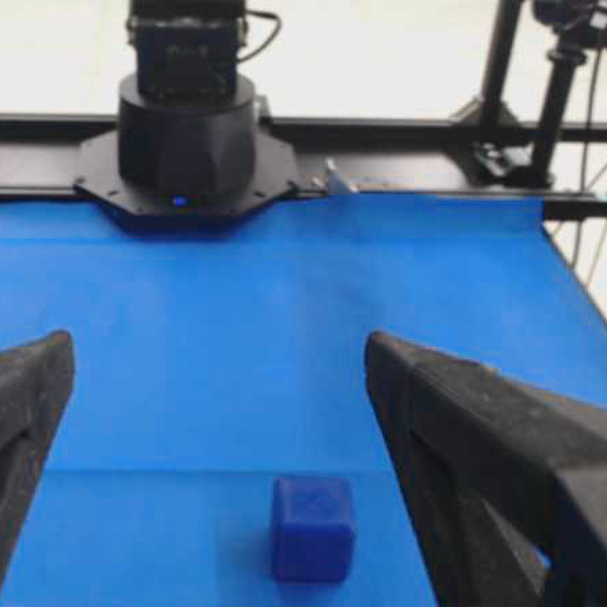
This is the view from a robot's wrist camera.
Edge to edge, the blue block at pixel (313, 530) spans 0.039 m.
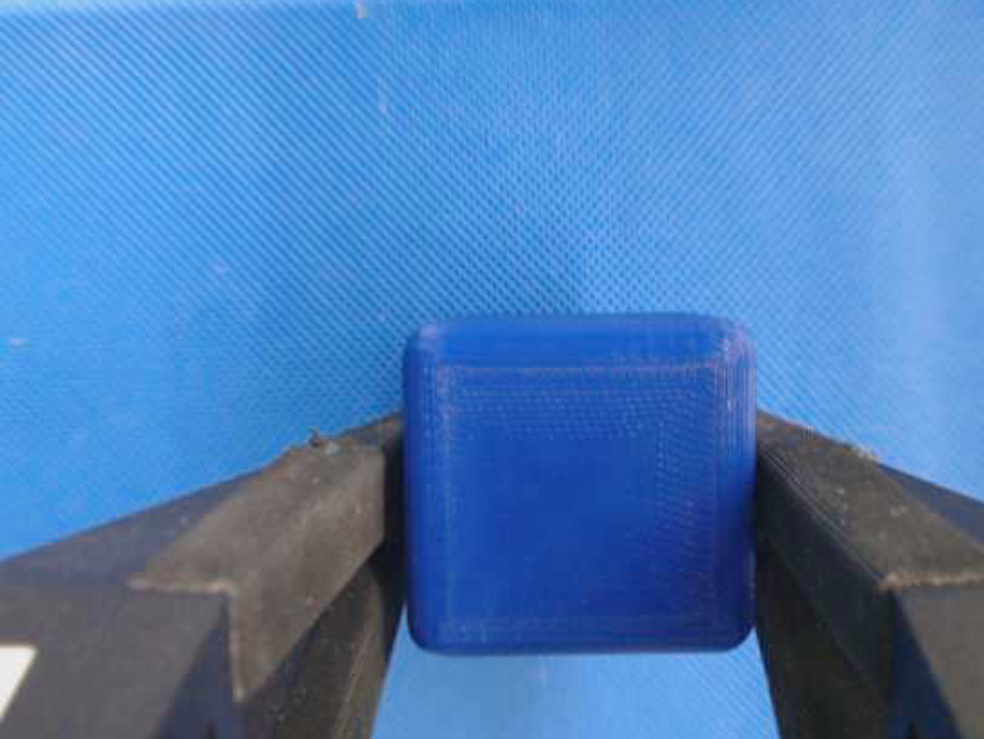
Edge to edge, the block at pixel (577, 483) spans 0.039 m.
